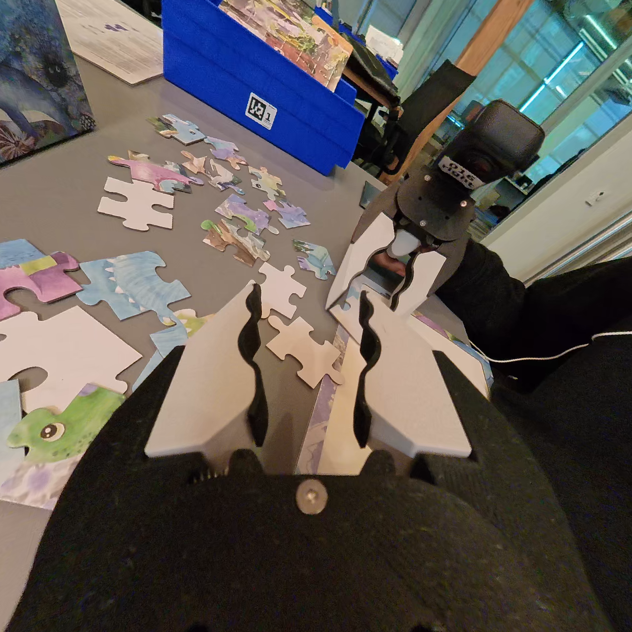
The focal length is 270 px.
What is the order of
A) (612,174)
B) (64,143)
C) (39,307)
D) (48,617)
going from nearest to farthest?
1. (48,617)
2. (39,307)
3. (64,143)
4. (612,174)

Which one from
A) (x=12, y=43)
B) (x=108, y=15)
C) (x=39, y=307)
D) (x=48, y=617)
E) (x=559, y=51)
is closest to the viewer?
(x=48, y=617)

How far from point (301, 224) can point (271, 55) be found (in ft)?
0.745

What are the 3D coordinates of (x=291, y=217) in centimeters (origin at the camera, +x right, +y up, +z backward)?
(-3.0, 11.8, -31.6)

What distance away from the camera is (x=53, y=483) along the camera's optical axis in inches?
4.11

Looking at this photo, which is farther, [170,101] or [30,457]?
[170,101]

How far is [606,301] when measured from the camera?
0.290 m

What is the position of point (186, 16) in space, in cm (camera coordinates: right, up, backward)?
(-15.5, 35.9, -31.7)

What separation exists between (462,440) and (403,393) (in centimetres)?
1.8

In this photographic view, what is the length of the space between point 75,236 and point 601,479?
1.359 feet

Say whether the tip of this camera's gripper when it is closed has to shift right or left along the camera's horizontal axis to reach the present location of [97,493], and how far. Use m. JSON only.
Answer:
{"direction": "left", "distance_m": 0.044}

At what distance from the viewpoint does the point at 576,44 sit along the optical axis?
12.772ft

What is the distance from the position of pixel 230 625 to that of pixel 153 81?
50.9 cm

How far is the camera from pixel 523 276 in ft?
9.288

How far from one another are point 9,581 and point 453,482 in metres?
0.146

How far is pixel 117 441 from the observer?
6.3 cm

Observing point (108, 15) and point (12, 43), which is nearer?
point (12, 43)

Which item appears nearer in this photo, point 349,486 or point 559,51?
point 349,486

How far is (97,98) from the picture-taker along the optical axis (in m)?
0.267

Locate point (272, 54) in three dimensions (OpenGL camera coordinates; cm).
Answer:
(-5.5, 33.2, -33.7)

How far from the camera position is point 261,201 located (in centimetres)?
30.7

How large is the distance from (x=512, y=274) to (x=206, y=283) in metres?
3.502

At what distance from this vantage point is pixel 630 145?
2.058 meters

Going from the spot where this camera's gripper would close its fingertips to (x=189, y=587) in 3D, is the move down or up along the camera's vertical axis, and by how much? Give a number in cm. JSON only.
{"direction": "down", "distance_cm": 5.5}

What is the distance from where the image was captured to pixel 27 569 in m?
0.091

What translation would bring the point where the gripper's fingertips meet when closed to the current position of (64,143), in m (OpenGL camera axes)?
(-0.202, 0.124, -0.060)

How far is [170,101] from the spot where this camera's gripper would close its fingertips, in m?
0.372
